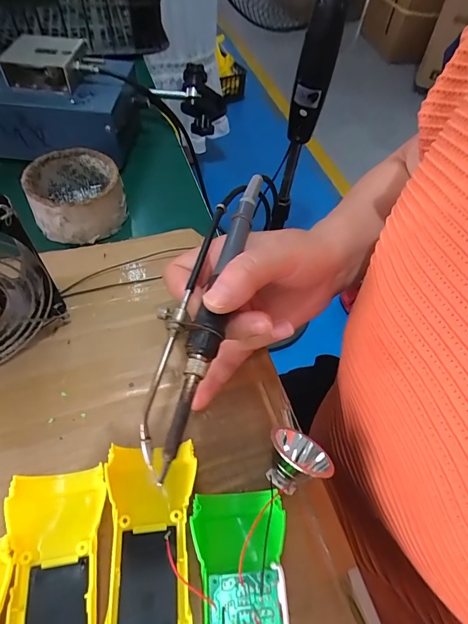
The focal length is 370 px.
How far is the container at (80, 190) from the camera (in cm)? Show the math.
Edges: (25, 196), (125, 196)
True span parallel to the image plane ~ 9.7 cm
Apparent span = 125 - 25 = 100 px
Distance = focal length * true span / apparent span = 370 * 9.7 / 100 = 35.9 cm
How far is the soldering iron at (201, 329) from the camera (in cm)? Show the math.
Edges: (258, 175), (158, 485)
True span parallel to the image plane ~ 20.3 cm
Apparent span = sqrt((258 - 158)**2 + (485 - 175)**2) = 326 px
Distance = focal length * true span / apparent span = 370 * 20.3 / 326 = 23.0 cm
